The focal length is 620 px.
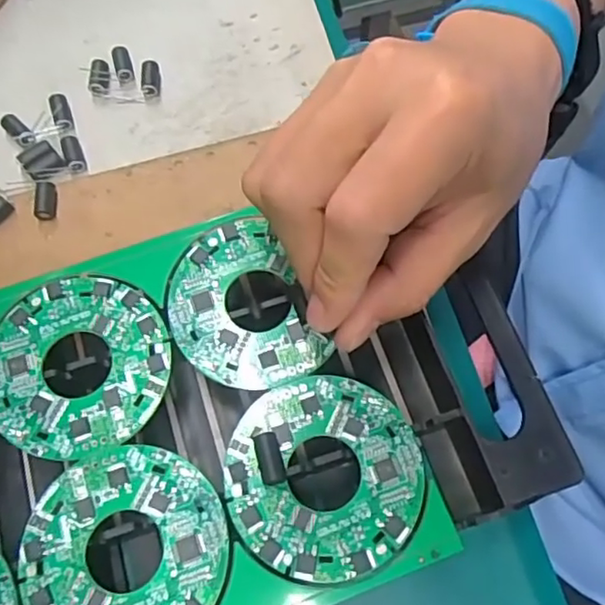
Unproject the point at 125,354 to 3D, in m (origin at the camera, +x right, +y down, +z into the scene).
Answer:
(-0.066, 0.020, 0.231)

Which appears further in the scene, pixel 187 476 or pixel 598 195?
pixel 598 195

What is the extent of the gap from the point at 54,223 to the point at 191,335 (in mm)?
106

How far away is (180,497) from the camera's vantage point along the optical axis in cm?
21.3

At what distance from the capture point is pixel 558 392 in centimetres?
36.6

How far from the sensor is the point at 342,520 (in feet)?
0.69

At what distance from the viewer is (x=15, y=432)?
221 millimetres

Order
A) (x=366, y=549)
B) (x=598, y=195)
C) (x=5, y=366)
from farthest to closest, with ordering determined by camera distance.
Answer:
(x=598, y=195) > (x=5, y=366) > (x=366, y=549)

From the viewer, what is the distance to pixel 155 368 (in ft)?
0.75

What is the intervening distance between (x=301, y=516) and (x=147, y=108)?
0.22m

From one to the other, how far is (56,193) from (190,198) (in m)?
0.06

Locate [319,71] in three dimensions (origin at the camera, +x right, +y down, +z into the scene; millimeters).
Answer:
(9, -121, 323)

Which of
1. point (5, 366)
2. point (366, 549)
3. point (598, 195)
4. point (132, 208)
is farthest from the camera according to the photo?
point (598, 195)

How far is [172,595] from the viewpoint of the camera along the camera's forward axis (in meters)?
0.20

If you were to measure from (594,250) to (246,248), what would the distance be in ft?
0.66

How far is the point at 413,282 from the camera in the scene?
0.21 meters

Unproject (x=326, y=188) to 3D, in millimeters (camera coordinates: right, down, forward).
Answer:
(8, -35, 191)

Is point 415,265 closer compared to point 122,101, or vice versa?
point 415,265

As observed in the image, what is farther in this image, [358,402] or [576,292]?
[576,292]

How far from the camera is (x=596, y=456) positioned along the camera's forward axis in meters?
0.36

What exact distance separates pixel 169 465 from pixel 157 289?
6.8 centimetres

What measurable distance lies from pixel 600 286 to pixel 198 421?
22.6 centimetres

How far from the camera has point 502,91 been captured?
7.57 inches
